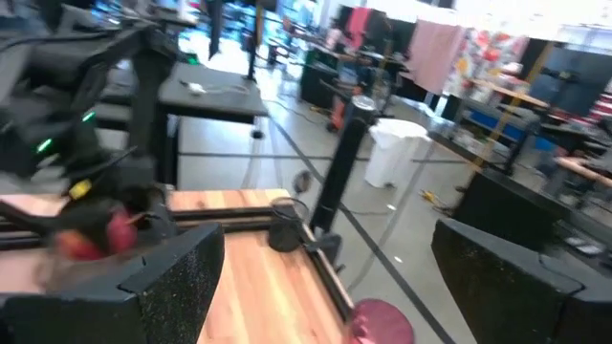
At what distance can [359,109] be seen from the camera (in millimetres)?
1618

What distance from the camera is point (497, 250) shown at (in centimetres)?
7.9

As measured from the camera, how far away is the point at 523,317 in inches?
2.76

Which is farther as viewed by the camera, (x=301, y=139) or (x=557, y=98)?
(x=301, y=139)

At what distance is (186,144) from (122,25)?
2.58 meters

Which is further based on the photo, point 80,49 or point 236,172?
point 236,172

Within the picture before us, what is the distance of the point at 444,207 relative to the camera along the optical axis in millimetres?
2911

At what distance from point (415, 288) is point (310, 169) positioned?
1.54 metres

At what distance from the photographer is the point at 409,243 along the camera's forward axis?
2317 millimetres

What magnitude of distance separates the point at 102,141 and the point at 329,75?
15.731 feet

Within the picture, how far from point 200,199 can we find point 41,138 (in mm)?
514

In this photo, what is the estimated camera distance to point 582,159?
2137mm

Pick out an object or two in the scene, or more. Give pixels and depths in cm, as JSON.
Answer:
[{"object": "pink cup", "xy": [381, 320], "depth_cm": 44.2}, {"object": "red apple", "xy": [117, 232], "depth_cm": 44.3}]

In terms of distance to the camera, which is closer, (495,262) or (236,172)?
(495,262)

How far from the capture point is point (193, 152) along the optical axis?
282.7 centimetres

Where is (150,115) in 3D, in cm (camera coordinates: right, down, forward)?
(-29.7, -11.5, 60.2)

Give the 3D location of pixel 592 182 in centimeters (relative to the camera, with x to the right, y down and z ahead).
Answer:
(189.5, 5.0, 202.8)

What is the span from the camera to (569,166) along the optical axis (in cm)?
211.1
